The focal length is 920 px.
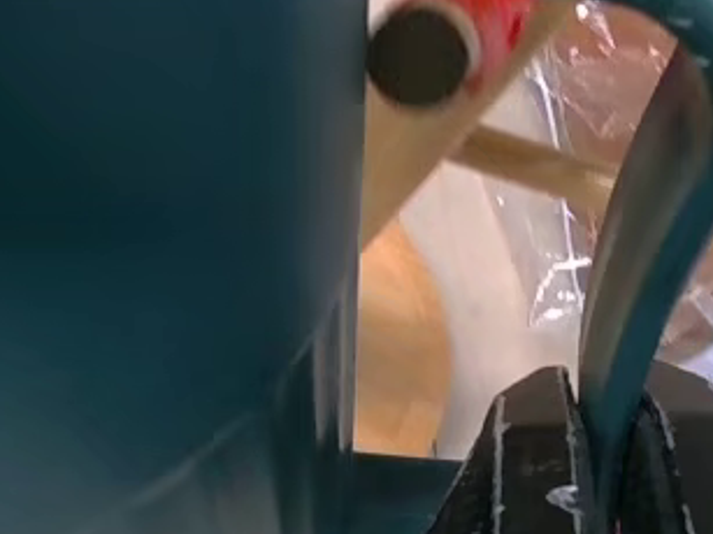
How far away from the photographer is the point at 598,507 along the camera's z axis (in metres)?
0.082

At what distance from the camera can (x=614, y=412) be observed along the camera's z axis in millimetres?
78

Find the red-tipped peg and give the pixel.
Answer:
(442,42)

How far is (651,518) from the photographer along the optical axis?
69 mm

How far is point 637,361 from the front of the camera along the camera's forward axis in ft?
0.247

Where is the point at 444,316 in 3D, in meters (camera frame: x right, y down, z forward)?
(0.027, 0.015, 0.271)

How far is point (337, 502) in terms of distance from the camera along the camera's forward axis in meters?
0.103

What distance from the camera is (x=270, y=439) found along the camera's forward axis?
83mm

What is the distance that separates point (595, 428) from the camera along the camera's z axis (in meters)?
0.079

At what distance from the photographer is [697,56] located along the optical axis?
6.0cm

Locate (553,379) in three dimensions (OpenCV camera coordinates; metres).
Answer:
(0.019, 0.011, 0.085)
